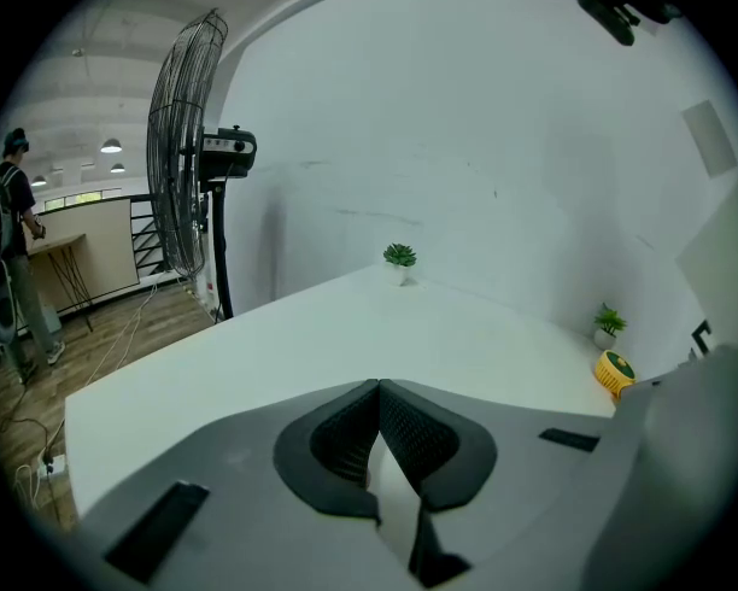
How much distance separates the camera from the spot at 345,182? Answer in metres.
Maybe 0.480 metres.
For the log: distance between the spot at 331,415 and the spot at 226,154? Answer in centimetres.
63.4 centimetres
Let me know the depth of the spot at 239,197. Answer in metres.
Around 0.721 metres.
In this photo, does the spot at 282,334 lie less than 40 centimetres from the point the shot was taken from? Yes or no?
yes
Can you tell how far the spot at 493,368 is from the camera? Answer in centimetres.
It's about 18.0 centimetres away.
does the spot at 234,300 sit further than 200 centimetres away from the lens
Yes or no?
no
